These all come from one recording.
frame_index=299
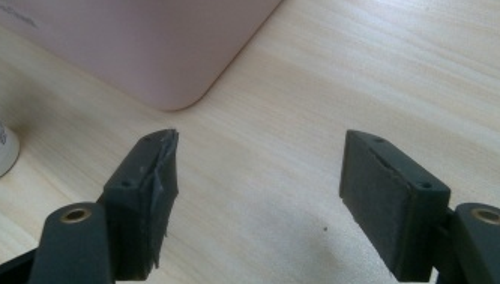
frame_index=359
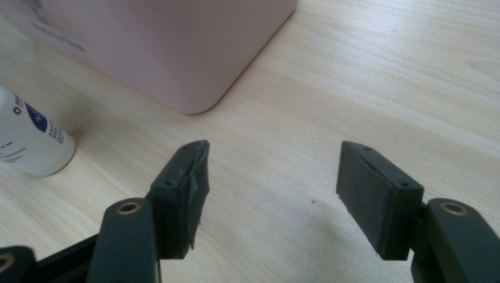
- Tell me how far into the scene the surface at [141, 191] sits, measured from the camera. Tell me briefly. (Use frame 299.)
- 7 centimetres or so.
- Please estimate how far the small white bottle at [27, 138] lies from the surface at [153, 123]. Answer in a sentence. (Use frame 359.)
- The distance is about 6 centimetres.
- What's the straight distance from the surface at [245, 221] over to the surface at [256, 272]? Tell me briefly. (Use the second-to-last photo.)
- ~2 centimetres
